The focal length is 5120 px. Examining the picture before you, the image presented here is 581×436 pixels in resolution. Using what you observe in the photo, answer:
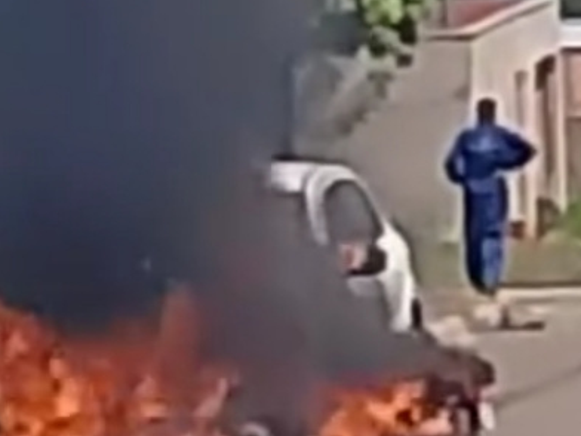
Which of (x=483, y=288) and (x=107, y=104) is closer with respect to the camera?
(x=107, y=104)

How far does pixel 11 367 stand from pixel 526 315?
14468 millimetres

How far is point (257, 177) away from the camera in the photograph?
25.5m

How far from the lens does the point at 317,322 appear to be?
83.7 feet

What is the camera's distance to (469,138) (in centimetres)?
3827

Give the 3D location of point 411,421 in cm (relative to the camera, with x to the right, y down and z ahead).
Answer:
(61, 103, 2588)

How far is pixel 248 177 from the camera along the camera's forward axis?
25.4 meters

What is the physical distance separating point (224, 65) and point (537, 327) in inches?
523

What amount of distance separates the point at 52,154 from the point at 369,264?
2206 mm

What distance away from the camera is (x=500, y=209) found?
38.6m

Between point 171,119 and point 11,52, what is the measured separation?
0.85 m

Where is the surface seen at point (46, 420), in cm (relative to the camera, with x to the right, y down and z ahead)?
(-120, 100, 2520)

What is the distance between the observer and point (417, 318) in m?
27.4

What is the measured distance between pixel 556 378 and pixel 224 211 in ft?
21.1

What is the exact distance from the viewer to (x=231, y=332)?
25.1 meters

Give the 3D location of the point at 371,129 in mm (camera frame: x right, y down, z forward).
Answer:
(876, -956, 55585)

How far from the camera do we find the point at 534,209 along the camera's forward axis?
185ft

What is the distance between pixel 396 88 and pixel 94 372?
105ft

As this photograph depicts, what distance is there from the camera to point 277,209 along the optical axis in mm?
25555

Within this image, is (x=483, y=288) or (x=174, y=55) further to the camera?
(x=483, y=288)
